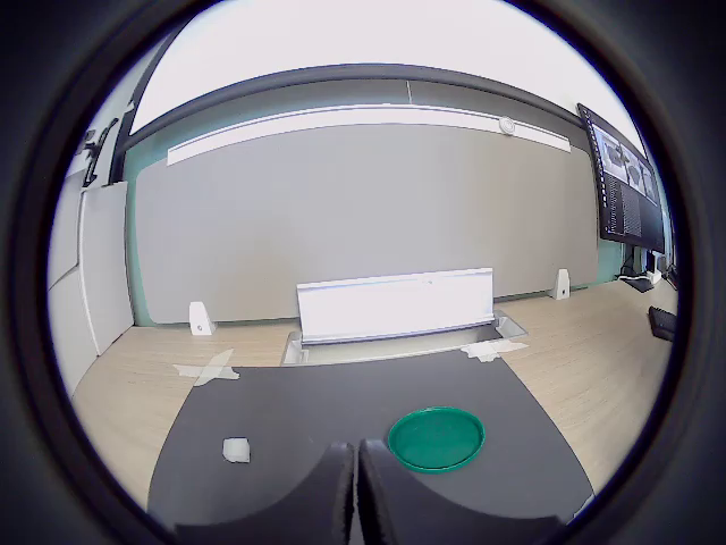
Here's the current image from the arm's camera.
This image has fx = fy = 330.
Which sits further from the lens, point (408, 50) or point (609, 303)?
point (609, 303)
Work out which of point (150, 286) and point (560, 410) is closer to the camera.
point (560, 410)
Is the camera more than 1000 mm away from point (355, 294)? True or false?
false
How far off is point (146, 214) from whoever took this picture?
420 mm
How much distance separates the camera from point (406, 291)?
482 mm
